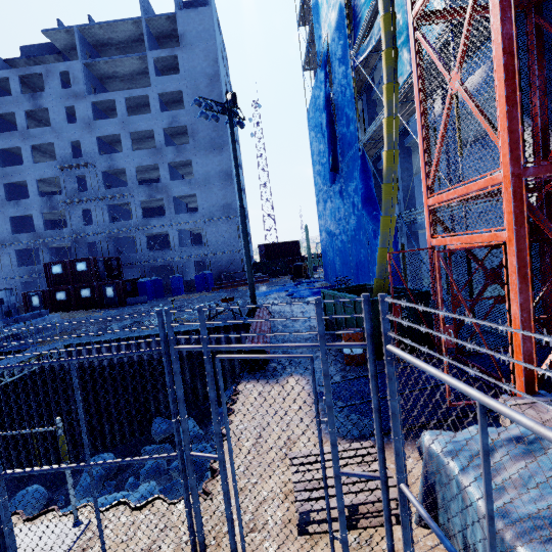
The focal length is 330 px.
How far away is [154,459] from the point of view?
330 centimetres

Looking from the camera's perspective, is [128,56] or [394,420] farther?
[128,56]

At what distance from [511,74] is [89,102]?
150 feet

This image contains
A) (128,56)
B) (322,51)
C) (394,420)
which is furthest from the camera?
(128,56)

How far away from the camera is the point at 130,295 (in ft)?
110

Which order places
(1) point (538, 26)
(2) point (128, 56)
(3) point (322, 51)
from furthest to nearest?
(2) point (128, 56) > (3) point (322, 51) > (1) point (538, 26)

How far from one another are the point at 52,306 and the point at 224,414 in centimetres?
3607

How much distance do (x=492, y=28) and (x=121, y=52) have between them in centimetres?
5214

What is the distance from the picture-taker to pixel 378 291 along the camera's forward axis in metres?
10.5

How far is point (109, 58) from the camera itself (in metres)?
38.5

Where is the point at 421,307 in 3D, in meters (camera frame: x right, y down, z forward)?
(0.89, 0.19, 2.01)

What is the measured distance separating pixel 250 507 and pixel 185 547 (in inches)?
33.8

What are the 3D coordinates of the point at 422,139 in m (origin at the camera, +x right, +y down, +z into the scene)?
(3.26, -3.02, 7.36)

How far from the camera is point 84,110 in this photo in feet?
127

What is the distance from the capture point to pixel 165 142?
39082 millimetres

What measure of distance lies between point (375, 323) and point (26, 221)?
49.7m

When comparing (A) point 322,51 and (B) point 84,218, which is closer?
(A) point 322,51

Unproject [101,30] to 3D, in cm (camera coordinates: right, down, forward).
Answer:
(-2075, -2920, 3918)

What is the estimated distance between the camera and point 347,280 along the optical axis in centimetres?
1784

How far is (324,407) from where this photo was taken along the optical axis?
650cm

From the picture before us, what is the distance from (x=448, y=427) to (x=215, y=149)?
129 ft

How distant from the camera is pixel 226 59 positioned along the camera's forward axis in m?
53.5

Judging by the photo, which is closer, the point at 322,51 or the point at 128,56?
the point at 322,51
